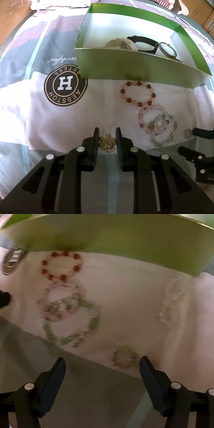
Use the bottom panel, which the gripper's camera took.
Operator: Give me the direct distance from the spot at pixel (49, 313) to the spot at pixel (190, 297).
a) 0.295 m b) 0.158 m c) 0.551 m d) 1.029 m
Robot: b
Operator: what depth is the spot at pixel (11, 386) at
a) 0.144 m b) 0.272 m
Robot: a
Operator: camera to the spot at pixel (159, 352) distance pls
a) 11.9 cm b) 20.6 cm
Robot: a
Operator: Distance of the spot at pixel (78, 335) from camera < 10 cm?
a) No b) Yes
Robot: a
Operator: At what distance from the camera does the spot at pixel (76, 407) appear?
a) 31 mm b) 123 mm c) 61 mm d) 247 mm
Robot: b
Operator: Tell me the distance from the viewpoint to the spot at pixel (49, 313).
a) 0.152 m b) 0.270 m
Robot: a
